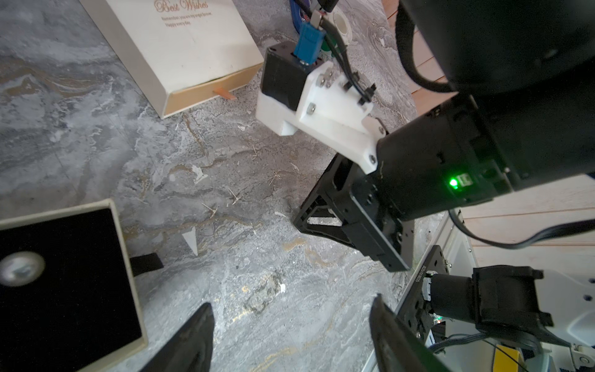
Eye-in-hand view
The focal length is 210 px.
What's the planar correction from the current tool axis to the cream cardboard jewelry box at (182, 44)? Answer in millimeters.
73 mm to the left and 107 mm up
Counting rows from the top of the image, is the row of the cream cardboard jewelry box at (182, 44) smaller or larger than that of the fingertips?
Smaller
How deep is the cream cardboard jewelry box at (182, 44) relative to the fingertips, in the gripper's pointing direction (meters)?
About 0.104 m
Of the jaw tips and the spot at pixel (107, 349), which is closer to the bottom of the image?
The spot at pixel (107, 349)
